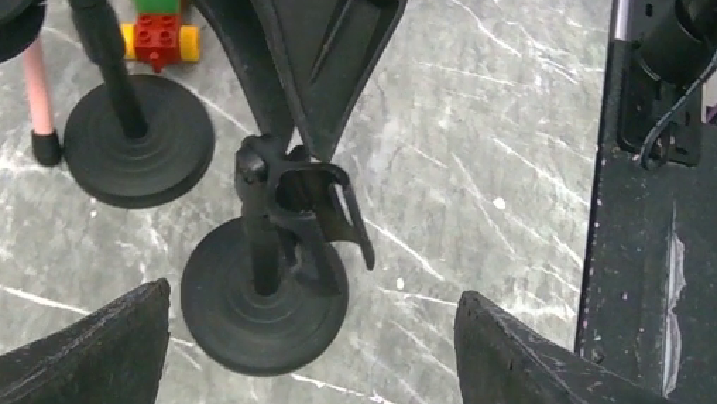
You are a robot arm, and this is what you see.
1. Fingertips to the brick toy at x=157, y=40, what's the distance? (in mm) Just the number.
384
